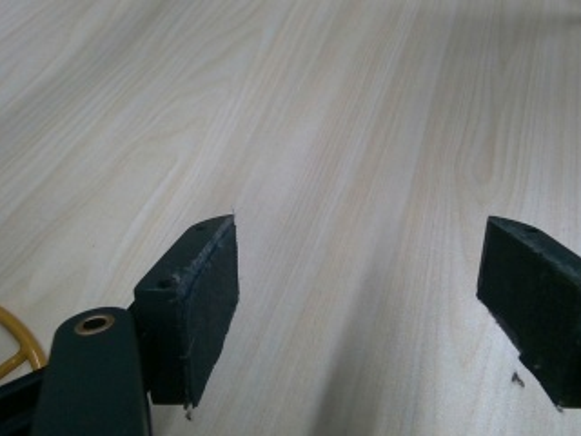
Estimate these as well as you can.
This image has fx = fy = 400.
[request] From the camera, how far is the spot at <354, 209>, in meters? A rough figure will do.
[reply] 0.19 m.
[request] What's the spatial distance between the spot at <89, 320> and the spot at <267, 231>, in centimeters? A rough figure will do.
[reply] 12 cm.
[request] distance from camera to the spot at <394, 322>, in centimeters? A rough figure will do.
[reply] 16 cm.
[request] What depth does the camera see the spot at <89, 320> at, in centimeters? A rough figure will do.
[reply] 7 cm.
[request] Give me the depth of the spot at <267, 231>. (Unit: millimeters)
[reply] 191 mm.
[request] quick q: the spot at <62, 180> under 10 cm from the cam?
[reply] Nope.
